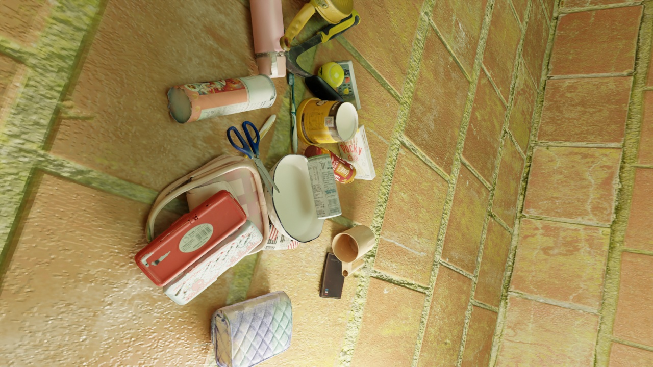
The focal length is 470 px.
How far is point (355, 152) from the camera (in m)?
1.243
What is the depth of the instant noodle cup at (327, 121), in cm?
112.9
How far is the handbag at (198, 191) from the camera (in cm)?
89.3
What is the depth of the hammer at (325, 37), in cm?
114.5
